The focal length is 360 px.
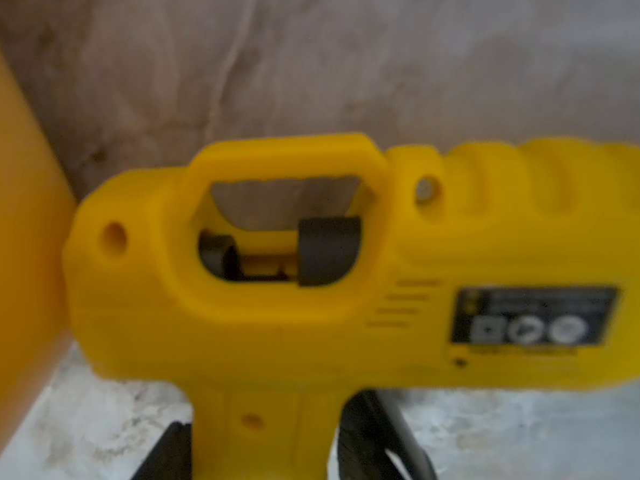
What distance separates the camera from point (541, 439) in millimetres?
105

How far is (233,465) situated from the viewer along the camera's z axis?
0.223ft

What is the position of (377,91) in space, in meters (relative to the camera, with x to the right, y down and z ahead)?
(0.010, -0.025, 0.067)

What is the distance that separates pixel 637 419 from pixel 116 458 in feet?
0.47

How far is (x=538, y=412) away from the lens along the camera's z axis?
0.10m

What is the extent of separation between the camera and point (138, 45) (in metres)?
0.06

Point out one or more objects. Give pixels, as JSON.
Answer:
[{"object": "yellow glue gun", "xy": [262, 313]}]

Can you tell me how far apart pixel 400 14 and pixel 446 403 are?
85 millimetres

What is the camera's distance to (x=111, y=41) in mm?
60

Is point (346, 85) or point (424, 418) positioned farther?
point (424, 418)

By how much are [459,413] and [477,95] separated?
0.07m

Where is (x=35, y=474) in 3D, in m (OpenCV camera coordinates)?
(-0.097, 0.075, 0.113)

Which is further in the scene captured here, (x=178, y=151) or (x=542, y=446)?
(x=542, y=446)

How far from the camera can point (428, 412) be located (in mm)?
101

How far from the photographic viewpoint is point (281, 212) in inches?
2.93

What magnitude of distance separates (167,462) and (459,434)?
7.5cm

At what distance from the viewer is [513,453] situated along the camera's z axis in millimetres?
107
